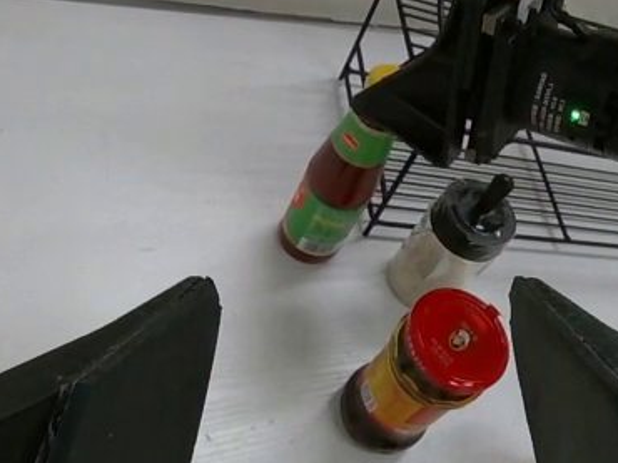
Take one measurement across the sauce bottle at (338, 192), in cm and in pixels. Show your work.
True span ~ 4.9 cm
Endpoints: (305, 174), (363, 206)
Span in the image = sqrt((363 - 305)**2 + (206 - 174)**2) = 66 px
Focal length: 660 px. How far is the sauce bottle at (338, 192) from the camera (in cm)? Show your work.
Depth = focal length * true span / span in the image = 660 * 4.9 / 66 = 49.0 cm
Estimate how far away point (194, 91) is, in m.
0.586
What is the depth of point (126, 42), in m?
0.588
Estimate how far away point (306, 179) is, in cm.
48.4
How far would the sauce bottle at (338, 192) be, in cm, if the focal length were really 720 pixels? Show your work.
Depth = focal length * true span / span in the image = 720 * 4.9 / 66 = 53.5 cm
